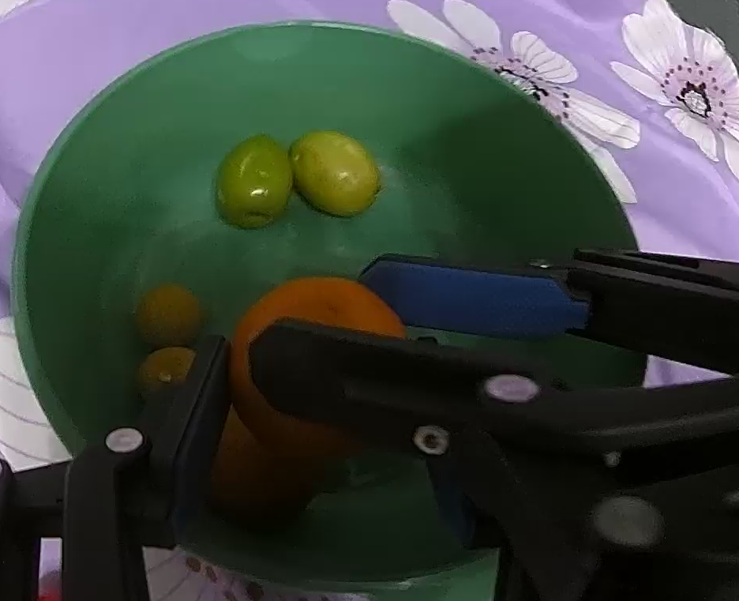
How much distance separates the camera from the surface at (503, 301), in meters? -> About 0.120 meters
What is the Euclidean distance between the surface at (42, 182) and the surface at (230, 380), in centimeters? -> About 8.8 centimeters
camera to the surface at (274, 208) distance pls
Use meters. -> About 0.208 meters
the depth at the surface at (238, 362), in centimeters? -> About 10.3 centimeters
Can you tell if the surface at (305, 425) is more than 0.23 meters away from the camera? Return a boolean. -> False
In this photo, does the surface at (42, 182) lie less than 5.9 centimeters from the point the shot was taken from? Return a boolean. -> False
